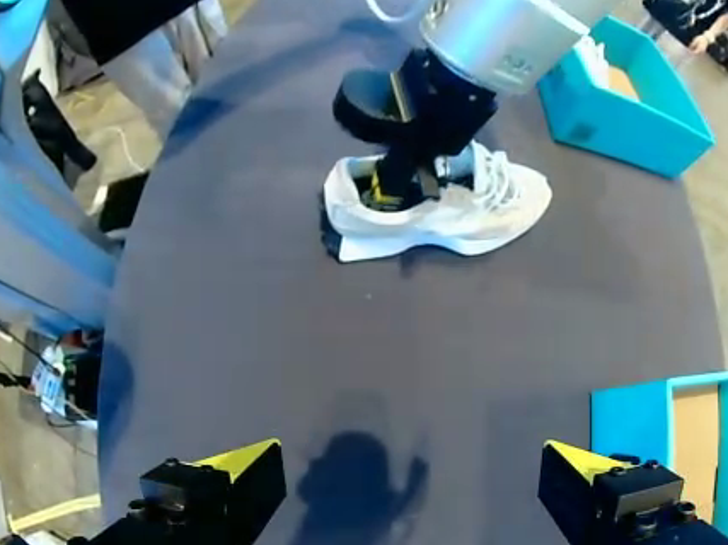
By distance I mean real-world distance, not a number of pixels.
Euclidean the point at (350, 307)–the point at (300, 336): 7 centimeters
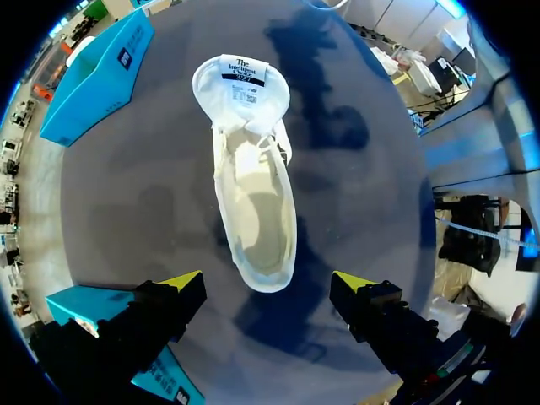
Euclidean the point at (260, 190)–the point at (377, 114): 29 centimeters
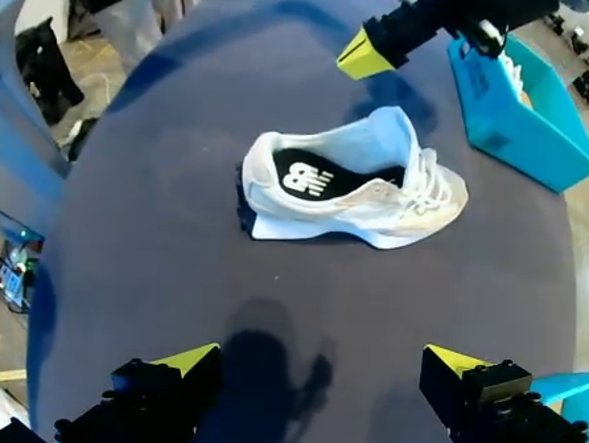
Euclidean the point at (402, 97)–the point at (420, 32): 33 centimeters
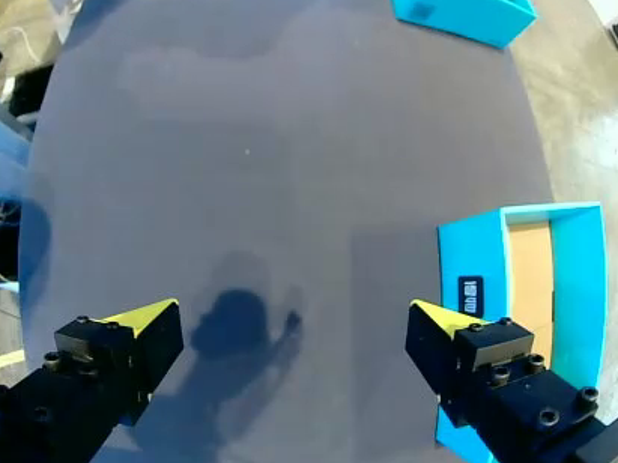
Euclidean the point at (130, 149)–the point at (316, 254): 30 centimeters
